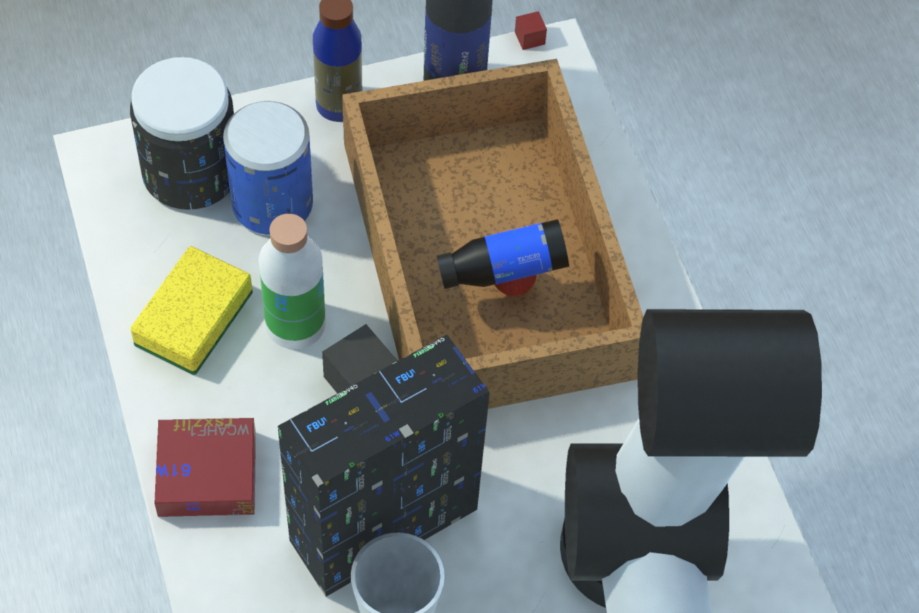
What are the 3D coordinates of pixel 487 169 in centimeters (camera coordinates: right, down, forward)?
(2.6, -12.7, 172.8)

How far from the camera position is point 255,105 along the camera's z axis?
63.92 inches

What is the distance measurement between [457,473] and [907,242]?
1.363 metres

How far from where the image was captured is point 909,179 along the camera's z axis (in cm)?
270.6

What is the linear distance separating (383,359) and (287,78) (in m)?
1.262

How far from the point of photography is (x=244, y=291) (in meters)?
1.631

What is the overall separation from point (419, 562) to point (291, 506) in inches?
4.31

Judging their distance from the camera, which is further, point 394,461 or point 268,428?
point 268,428

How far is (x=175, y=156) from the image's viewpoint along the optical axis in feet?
5.314

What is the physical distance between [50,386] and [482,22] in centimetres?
105.5

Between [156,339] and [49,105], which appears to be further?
[49,105]

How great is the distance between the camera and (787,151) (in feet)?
8.938

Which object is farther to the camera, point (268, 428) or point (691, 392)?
point (268, 428)

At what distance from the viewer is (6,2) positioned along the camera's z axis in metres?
2.814

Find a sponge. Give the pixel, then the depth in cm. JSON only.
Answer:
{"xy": [192, 310], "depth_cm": 160.8}

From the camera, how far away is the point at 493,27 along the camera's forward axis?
282.3 cm

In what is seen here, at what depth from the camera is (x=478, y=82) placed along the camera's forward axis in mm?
1689

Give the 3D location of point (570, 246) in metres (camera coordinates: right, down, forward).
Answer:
(0.100, -0.054, 1.688)
